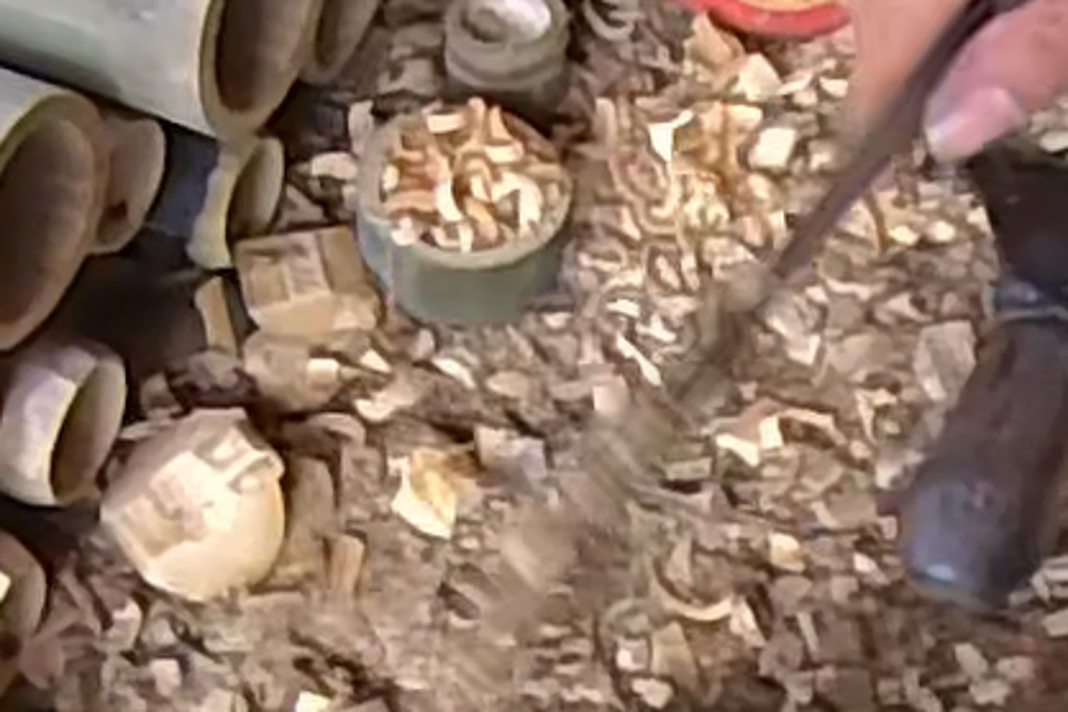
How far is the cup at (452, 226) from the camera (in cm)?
63.5
